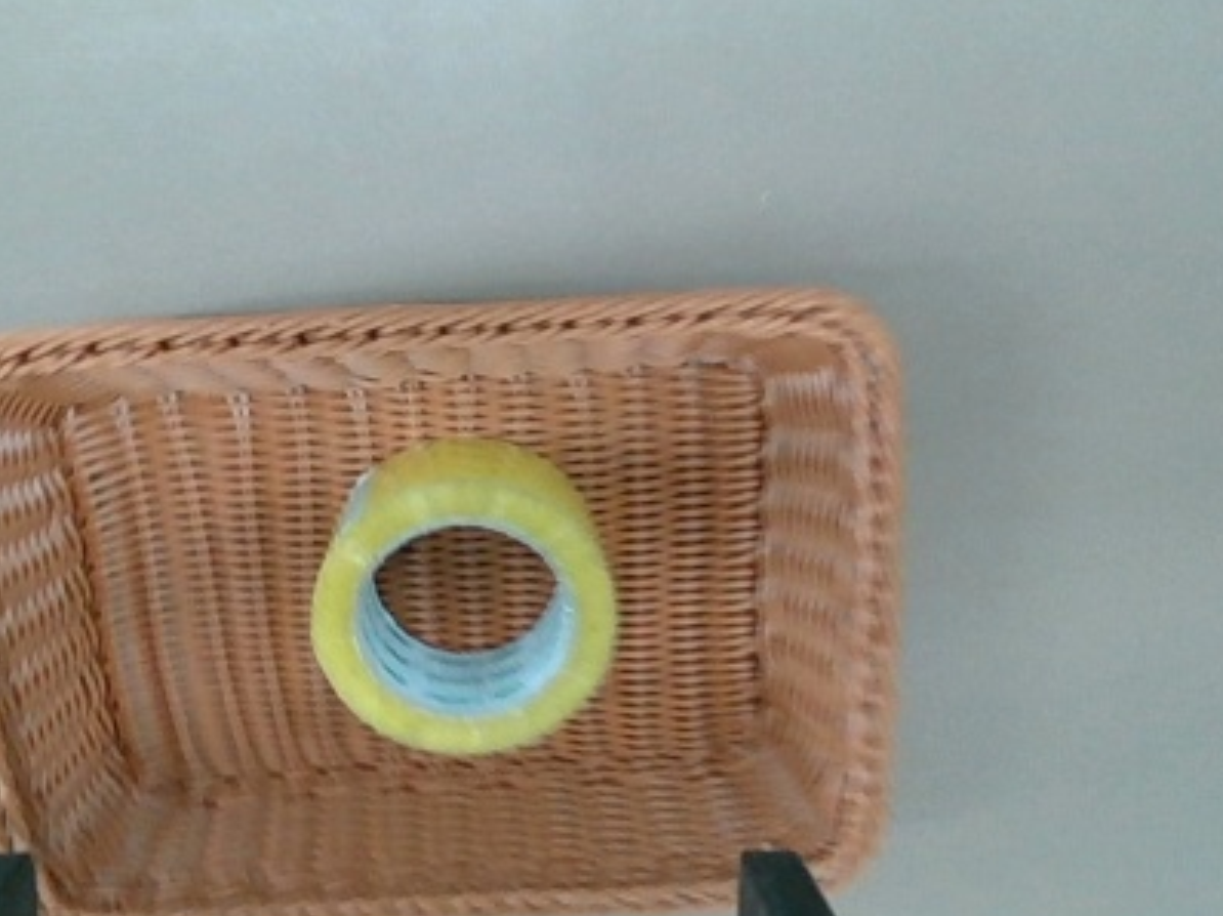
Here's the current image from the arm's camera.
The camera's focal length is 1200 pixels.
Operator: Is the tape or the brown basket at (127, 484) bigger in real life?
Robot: brown basket
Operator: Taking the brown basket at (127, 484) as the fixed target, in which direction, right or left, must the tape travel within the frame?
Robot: left
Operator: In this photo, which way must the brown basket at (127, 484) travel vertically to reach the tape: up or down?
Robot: down
